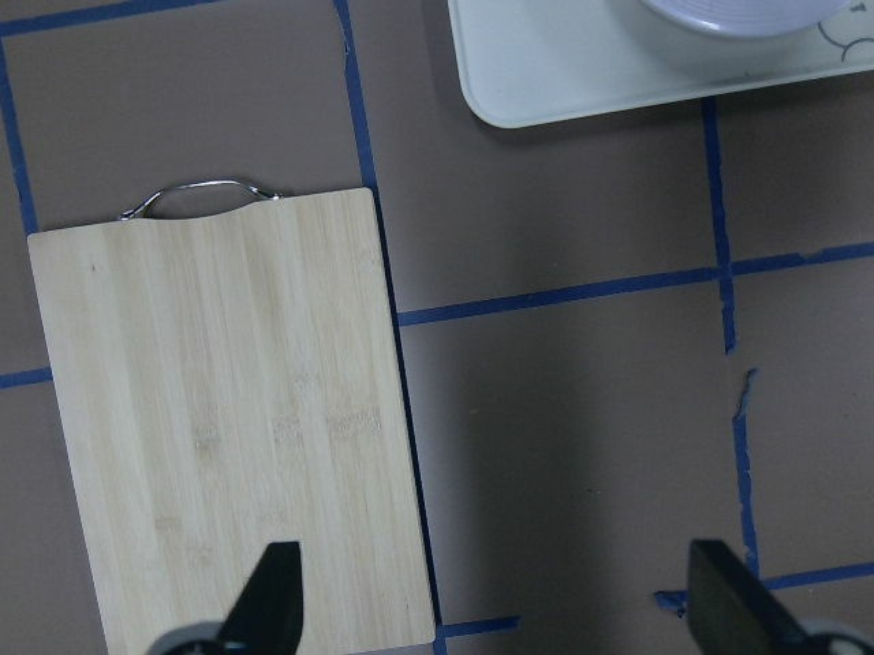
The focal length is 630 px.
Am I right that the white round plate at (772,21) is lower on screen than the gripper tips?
no

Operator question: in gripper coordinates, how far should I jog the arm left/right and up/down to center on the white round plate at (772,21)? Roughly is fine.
right: 21 cm, up: 23 cm

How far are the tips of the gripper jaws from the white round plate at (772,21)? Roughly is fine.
around 42 cm

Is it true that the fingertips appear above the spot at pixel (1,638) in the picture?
yes

